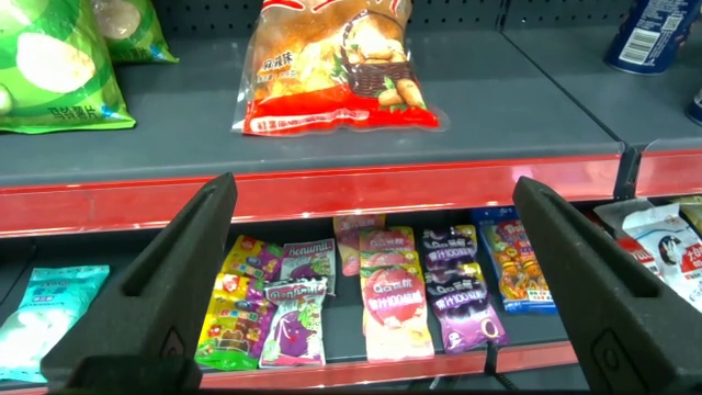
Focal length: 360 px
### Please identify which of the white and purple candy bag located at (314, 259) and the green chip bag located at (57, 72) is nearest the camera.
green chip bag

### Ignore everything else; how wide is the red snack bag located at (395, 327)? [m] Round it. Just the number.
0.11

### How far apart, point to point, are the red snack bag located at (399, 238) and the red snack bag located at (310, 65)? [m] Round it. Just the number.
0.49

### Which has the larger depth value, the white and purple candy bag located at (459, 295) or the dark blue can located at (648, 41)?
white and purple candy bag

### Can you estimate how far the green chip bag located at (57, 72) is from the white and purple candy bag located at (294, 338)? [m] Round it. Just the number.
0.47

